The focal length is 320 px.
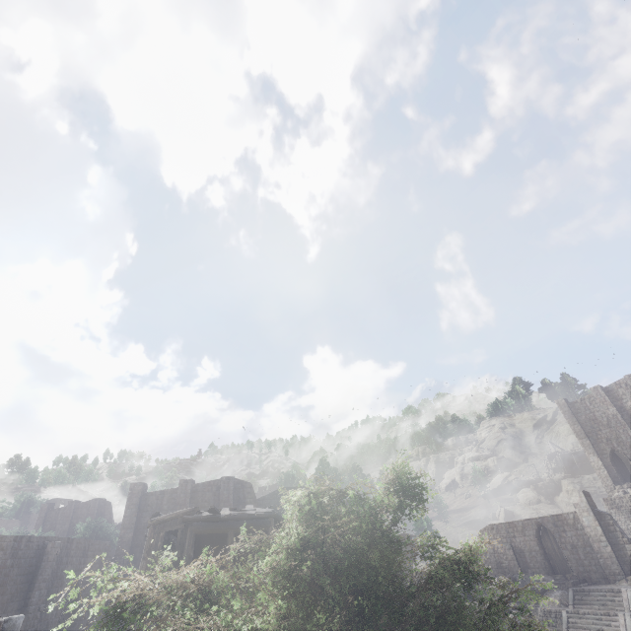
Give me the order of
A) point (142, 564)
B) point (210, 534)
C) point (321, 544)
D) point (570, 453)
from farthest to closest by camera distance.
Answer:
point (570, 453)
point (210, 534)
point (142, 564)
point (321, 544)

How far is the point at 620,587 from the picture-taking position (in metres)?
23.6

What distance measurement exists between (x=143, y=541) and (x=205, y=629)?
34813 millimetres

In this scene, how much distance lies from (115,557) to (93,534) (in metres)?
17.7

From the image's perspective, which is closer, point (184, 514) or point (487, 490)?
point (184, 514)

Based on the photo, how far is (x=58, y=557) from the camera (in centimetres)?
2223

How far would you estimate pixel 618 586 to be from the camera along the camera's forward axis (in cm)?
2400

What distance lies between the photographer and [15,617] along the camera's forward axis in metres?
6.29

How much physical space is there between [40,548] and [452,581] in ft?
91.0

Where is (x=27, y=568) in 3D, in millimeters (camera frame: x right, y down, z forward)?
(-18124, 15893, 19828)

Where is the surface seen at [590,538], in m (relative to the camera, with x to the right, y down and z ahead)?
(23.59, 19.19, 27.11)

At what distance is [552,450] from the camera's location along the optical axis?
2837 inches

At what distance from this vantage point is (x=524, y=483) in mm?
79438

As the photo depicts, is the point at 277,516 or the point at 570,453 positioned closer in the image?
the point at 277,516

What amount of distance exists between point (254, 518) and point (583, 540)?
29.5m

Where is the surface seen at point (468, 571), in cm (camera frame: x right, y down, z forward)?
(285, 475, 586)

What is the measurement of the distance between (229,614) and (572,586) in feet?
118

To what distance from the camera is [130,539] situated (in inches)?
1166

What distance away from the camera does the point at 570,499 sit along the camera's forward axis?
57812 millimetres

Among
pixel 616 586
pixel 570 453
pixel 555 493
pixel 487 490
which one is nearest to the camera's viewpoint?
pixel 616 586

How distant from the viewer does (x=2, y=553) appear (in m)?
18.3

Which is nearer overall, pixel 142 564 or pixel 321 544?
pixel 321 544

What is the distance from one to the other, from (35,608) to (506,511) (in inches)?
2939
